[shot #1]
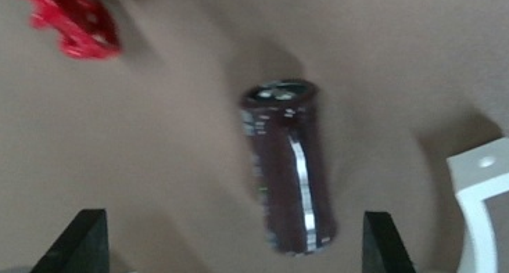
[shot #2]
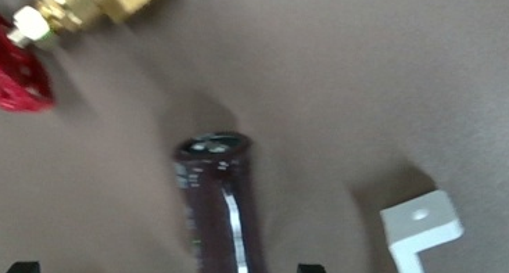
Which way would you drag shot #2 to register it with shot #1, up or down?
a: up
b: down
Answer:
a
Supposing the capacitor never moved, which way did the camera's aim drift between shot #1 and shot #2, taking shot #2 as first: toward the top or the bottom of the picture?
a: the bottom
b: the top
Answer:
a
